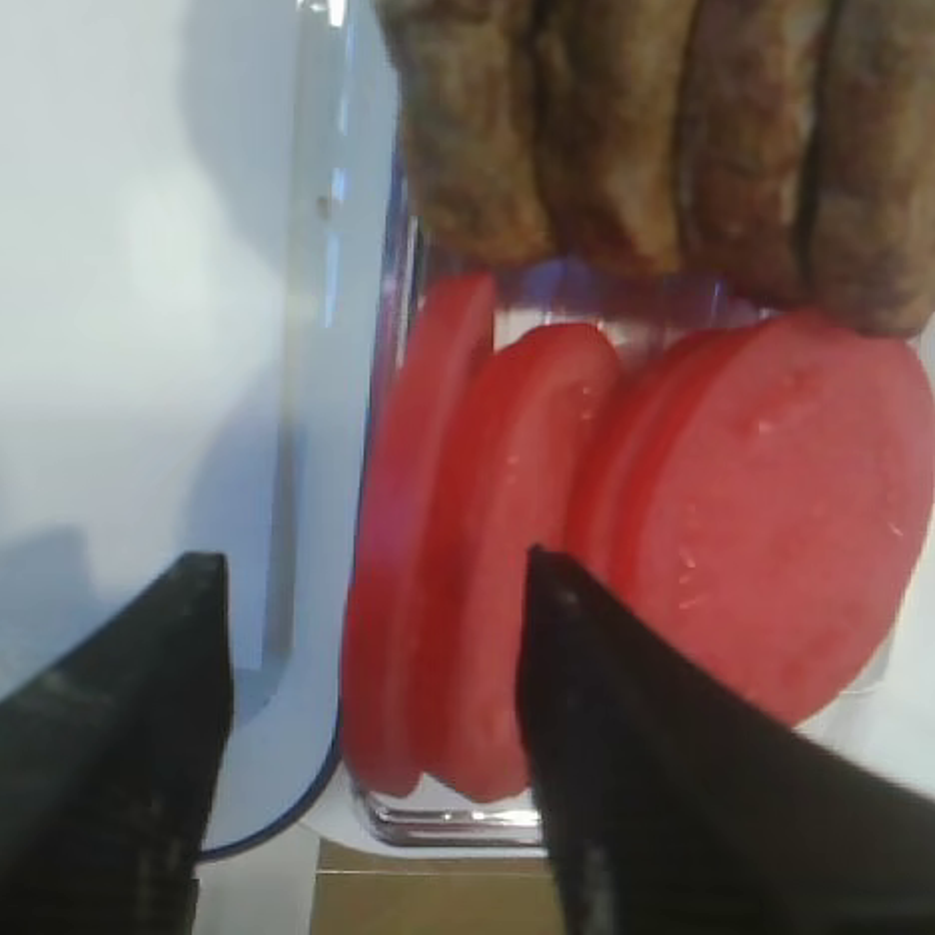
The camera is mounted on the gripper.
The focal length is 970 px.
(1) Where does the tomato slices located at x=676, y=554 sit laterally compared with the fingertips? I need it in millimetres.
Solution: Right: 51 millimetres.
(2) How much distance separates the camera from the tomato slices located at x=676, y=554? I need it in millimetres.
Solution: 166 millimetres.
